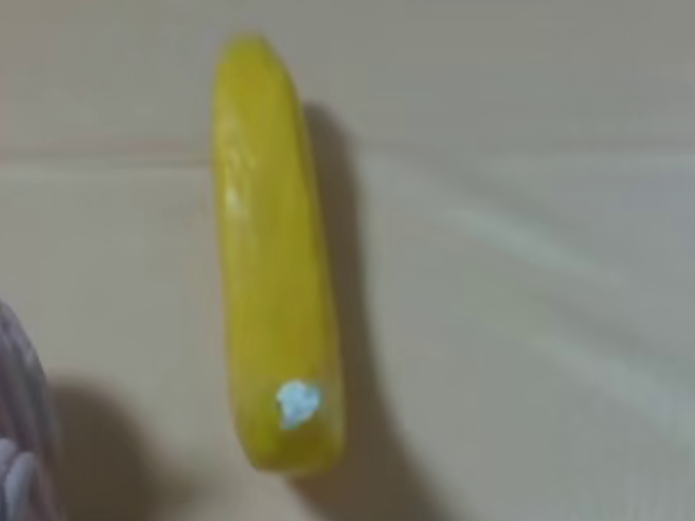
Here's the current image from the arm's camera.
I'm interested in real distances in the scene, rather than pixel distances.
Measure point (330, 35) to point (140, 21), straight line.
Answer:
around 7.8 centimetres
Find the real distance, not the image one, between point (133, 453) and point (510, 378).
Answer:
around 12.8 centimetres
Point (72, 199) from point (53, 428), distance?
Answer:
around 13.0 centimetres
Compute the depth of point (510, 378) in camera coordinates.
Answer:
around 46.8 centimetres
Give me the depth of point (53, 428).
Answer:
around 41.7 centimetres
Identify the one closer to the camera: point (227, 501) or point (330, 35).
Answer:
point (227, 501)
